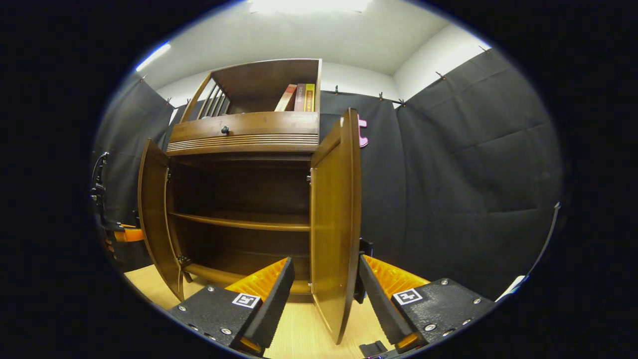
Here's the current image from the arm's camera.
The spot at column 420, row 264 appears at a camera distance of 29.9 in.
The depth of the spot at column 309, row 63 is 22.4 in.
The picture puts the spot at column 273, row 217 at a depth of 23.8 in.
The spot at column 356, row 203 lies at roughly 6.4 in from the camera.
